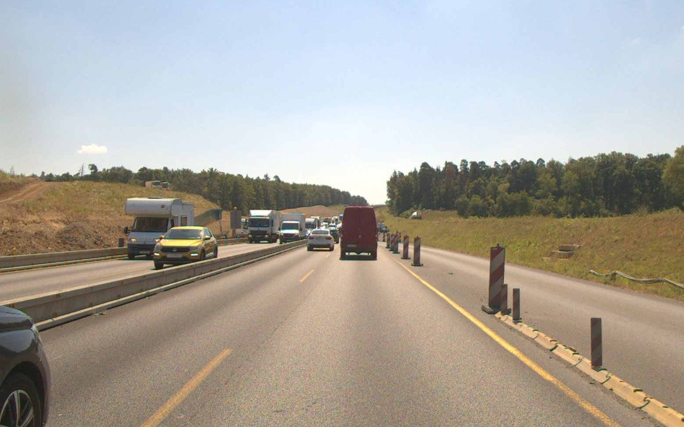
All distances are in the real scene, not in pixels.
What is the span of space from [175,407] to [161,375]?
1390mm

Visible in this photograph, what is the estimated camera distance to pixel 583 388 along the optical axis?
22.5 feet

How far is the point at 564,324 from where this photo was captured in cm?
1163

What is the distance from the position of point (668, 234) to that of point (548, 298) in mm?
15687

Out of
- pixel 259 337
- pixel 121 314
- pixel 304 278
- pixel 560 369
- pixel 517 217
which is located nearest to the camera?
pixel 560 369

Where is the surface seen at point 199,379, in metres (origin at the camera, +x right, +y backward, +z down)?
(-1.46, -7.31, 1.62)

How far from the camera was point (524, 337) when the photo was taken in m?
10.2

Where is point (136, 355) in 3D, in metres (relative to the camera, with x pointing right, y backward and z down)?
(-2.50, -8.70, 1.65)

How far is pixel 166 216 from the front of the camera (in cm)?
3635

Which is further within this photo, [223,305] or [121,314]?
[223,305]

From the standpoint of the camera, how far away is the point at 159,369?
779cm

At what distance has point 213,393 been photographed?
21.8 feet

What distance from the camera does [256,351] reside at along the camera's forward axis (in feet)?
29.5

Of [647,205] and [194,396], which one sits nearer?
[194,396]

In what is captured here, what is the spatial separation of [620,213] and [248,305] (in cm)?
2968

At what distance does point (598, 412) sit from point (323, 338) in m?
4.74

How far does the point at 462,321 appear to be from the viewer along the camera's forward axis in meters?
11.9

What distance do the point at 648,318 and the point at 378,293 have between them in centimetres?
656

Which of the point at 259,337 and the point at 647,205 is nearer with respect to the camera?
the point at 259,337

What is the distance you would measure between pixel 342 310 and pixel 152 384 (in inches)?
271

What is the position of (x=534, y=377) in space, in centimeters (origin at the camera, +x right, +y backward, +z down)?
(206, -748, 168)

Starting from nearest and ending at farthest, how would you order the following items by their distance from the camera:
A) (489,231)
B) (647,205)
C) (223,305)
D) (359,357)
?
(359,357) < (223,305) < (647,205) < (489,231)

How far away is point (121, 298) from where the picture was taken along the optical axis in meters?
14.0
